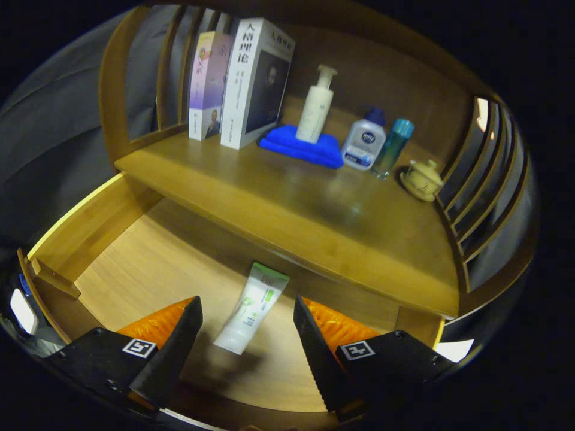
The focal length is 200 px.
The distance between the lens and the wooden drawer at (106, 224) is 201 millimeters.
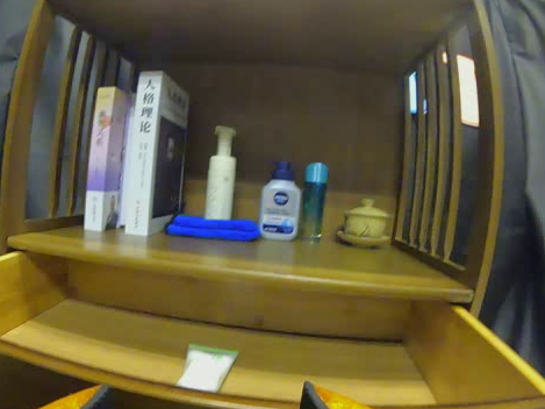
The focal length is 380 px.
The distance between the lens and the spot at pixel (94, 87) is 550 millimeters.
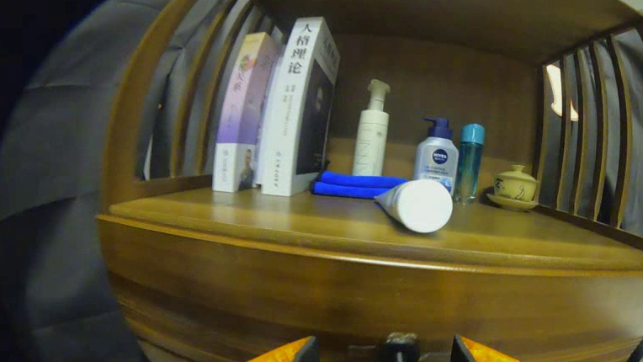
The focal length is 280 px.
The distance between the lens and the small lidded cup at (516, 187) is 341 millimeters.
